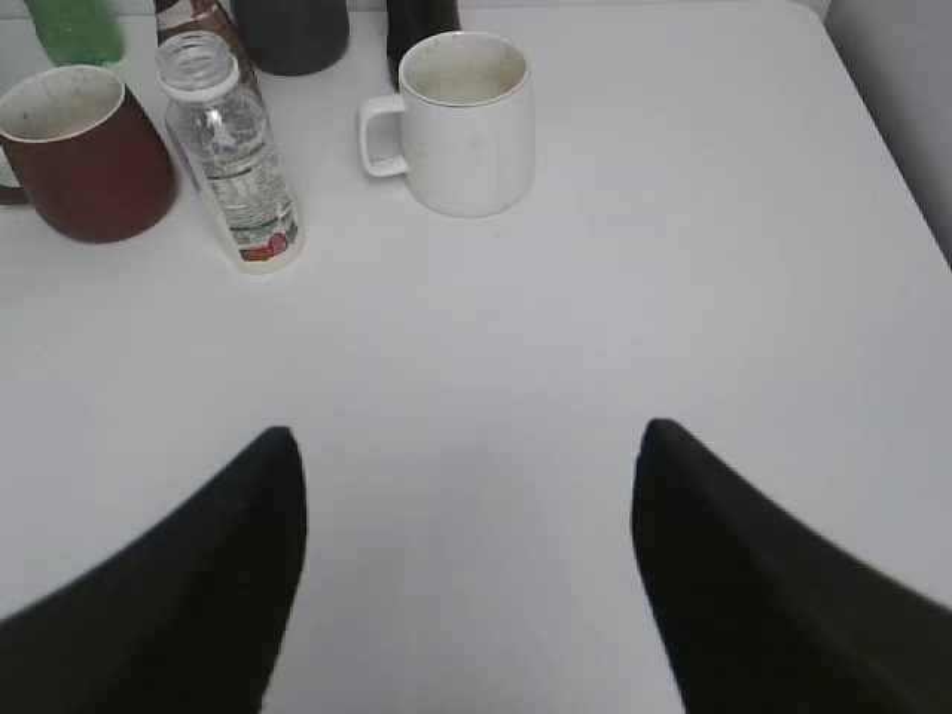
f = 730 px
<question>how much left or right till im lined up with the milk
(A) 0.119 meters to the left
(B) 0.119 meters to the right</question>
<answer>(A) 0.119 meters to the left</answer>
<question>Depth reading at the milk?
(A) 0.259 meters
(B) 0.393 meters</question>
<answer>(B) 0.393 meters</answer>
